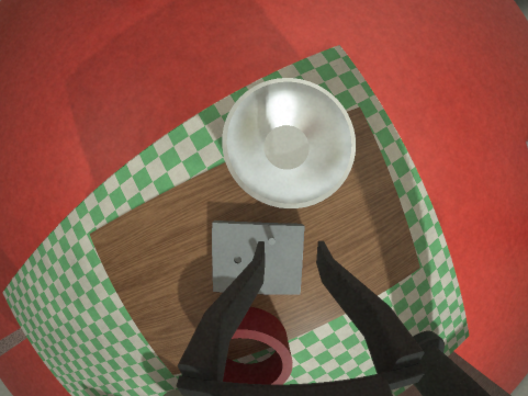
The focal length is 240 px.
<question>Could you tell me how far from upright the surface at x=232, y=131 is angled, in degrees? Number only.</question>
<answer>33</answer>
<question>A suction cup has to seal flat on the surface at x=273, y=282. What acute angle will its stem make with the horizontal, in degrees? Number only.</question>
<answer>90</answer>
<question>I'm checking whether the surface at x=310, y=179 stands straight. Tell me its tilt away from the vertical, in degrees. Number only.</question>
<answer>47</answer>
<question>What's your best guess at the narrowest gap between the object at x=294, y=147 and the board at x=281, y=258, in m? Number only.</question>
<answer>0.026</answer>
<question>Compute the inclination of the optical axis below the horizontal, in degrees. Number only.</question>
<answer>88</answer>
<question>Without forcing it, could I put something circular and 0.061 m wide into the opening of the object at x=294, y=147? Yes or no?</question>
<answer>yes</answer>
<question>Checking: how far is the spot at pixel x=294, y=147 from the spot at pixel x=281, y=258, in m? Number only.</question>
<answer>0.111</answer>
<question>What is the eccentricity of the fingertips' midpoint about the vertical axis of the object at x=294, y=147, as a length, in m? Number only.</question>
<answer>0.090</answer>
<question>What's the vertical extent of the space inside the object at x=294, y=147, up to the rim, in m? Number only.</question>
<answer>0.035</answer>
